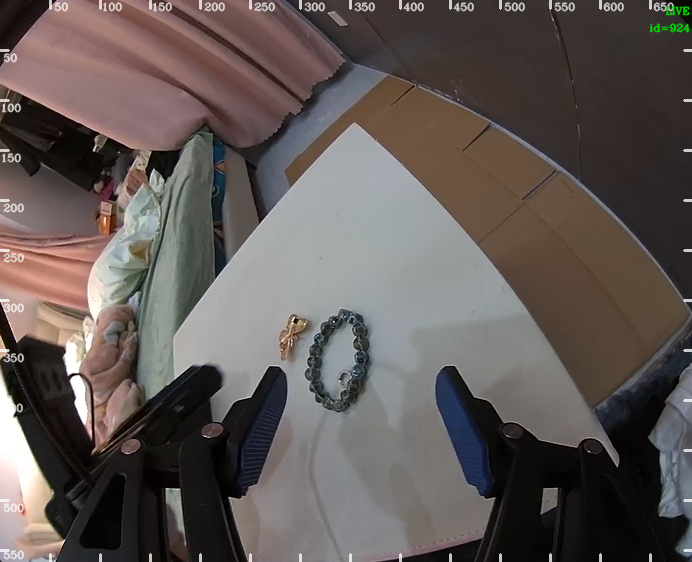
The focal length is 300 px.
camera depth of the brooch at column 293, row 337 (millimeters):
247
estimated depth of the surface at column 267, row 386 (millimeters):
103
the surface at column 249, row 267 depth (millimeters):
341
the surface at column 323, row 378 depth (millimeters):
215
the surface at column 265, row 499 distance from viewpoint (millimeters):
208
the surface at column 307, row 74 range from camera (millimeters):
1314
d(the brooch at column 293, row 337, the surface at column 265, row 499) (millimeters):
158
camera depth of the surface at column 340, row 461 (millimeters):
179
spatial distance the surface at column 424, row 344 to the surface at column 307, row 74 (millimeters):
1651
